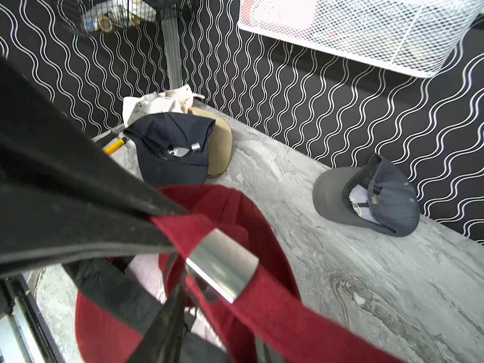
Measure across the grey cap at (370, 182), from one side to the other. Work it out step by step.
Real size ≈ 19.7 cm
Edge pixels: (360, 226), (378, 154)
Size in pixels = sqrt((378 - 360)^2 + (226 - 154)^2) = 74 px
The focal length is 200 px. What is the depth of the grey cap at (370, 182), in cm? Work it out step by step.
Depth = focal length * real size / size in pixels = 200 * 19.7 / 74 = 53.2 cm
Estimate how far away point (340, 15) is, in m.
0.376
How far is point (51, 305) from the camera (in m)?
0.363
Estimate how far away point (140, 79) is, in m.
0.794
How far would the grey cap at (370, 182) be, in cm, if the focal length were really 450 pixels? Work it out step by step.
Depth = focal length * real size / size in pixels = 450 * 19.7 / 74 = 119.8 cm
